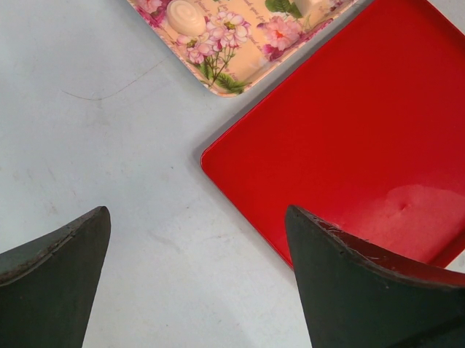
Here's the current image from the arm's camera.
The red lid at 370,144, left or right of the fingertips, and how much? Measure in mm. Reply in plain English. Laterally, the red lid at 370,144 lies away from the gripper tips by 149 mm to the right.
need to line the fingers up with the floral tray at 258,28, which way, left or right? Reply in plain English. To center on the floral tray at 258,28, the arm must translate right.
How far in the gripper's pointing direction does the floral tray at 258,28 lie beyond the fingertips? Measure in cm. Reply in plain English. Along the tool axis, the floral tray at 258,28 sits beyond the tool tip by 20.1 cm.
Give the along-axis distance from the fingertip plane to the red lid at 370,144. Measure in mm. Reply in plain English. The along-axis distance from the fingertips to the red lid at 370,144 works out to 110 mm.
